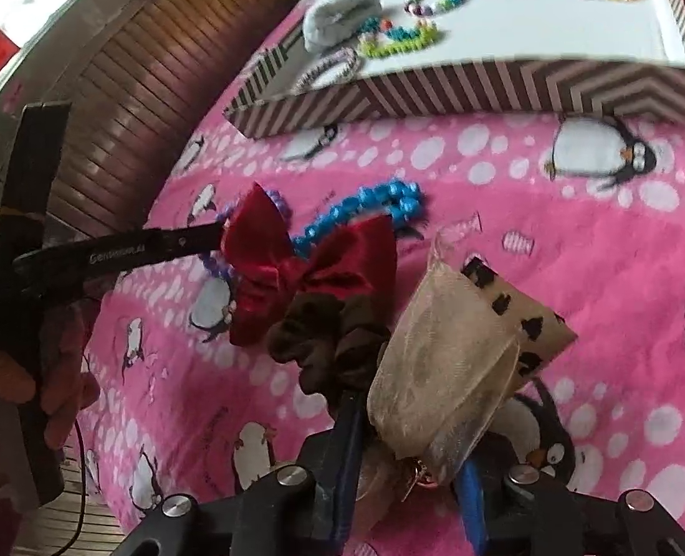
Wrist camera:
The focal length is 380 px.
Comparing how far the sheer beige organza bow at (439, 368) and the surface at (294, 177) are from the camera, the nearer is the sheer beige organza bow at (439, 368).
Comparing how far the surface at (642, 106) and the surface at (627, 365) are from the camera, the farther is the surface at (642, 106).
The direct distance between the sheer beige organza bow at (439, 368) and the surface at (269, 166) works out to 23.5 cm.
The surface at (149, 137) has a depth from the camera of 49.1 cm.
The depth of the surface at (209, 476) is 18.3 cm.
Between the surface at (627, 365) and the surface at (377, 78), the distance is 18.3 cm.
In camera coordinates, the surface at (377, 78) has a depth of 19.0 cm.
